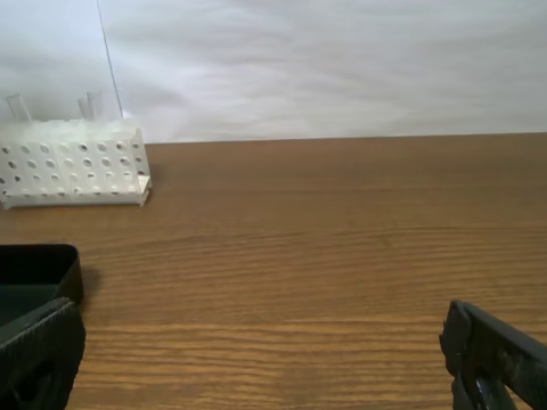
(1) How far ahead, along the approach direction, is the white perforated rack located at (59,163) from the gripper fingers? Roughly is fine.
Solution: 31 cm
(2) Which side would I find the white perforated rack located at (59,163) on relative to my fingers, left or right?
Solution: left
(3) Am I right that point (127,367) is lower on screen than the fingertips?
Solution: yes
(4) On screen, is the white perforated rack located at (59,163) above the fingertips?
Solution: yes
